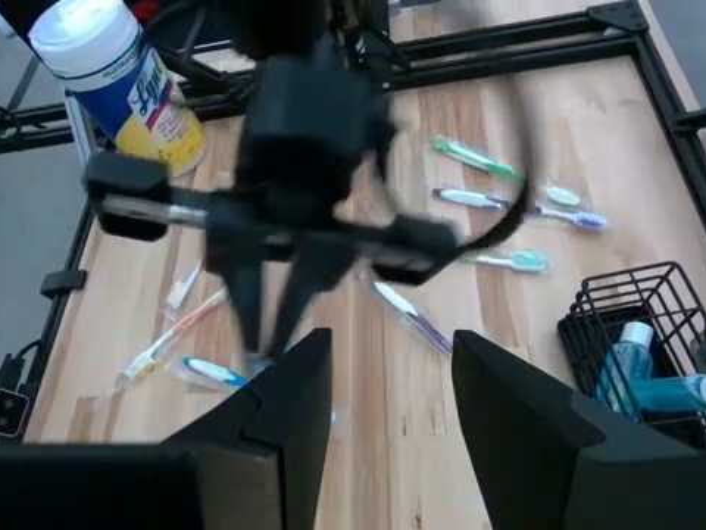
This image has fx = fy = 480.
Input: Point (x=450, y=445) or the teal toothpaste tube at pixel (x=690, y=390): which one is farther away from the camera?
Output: point (x=450, y=445)
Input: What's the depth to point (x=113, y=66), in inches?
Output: 20.0 in
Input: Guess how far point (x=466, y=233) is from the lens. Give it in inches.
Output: 20.8 in
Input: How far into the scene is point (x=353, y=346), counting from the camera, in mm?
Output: 489 mm
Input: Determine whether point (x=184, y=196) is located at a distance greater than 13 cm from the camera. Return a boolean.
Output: true
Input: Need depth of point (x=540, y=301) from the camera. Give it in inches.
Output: 18.7 in
